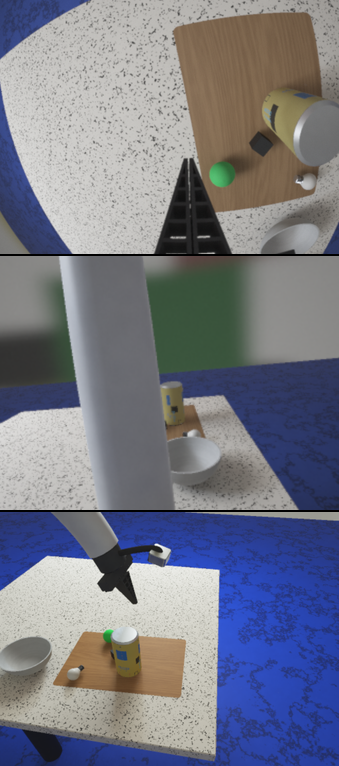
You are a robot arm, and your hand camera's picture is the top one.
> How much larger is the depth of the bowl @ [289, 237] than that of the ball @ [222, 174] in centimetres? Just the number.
4.7
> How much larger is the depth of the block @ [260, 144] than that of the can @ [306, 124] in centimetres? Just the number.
11.1
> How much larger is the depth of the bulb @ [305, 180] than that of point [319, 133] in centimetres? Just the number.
11.2
